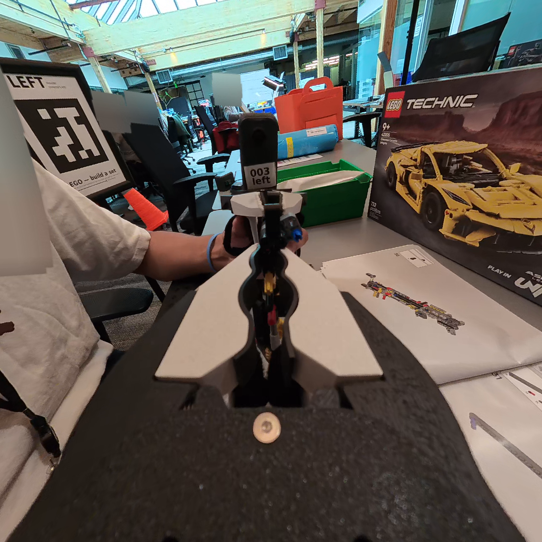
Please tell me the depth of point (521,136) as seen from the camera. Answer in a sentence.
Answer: The depth is 279 millimetres.
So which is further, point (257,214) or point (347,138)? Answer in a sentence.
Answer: Point (347,138) is farther.
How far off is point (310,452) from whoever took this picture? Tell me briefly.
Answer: 46 millimetres, roughly.
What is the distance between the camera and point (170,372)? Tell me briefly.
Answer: 65 millimetres, roughly.
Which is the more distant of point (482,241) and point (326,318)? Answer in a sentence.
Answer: I'd go with point (482,241).
